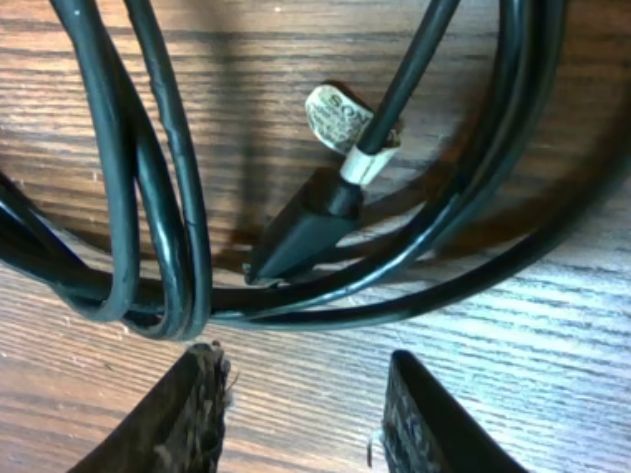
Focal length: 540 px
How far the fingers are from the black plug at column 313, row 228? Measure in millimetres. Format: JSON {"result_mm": 26}
